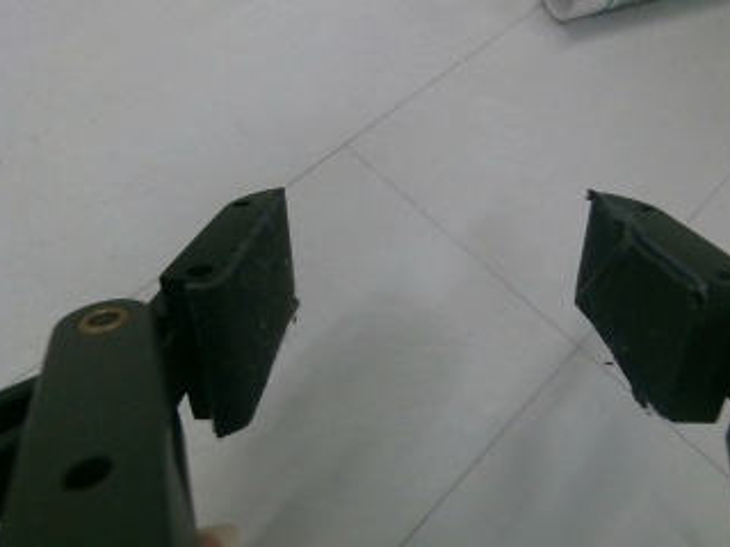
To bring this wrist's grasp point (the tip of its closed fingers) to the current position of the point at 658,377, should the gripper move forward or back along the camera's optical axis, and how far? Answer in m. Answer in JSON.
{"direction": "back", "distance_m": 0.029}

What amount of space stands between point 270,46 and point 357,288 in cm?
10.1

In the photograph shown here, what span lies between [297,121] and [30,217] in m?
0.083

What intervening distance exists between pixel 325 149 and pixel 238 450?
91 mm

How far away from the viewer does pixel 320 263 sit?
0.461ft

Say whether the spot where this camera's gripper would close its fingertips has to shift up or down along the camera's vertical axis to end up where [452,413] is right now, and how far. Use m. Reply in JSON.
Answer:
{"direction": "down", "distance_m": 0.039}

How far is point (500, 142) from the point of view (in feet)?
0.511

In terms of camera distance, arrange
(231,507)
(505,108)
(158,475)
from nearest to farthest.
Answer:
(158,475), (231,507), (505,108)

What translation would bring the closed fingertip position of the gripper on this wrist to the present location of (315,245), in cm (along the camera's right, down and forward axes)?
(-2.7, -0.4, 3.6)

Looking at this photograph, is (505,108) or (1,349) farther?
(505,108)

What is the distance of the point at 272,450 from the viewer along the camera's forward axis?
0.390ft

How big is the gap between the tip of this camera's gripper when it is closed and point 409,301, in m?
0.029

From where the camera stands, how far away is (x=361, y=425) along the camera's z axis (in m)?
0.120

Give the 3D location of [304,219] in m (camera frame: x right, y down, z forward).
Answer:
(-0.017, -0.016, 0.147)

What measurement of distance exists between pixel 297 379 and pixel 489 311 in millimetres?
53

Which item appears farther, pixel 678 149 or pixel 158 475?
pixel 678 149

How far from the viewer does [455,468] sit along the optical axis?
114mm

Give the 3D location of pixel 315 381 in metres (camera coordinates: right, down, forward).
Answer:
(-0.012, 0.027, 0.126)

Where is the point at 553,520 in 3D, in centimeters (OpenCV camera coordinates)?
(4.2, 5.6, 10.8)

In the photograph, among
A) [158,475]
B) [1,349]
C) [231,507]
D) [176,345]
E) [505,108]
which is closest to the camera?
[158,475]

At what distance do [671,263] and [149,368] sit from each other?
3.05 inches

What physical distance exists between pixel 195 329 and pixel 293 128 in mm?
102

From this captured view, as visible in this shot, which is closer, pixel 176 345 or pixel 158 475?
pixel 158 475

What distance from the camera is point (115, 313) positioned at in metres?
0.079

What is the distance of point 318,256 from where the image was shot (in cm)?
14.1

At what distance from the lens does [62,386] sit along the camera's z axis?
65 mm

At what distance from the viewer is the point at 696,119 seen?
0.155 meters
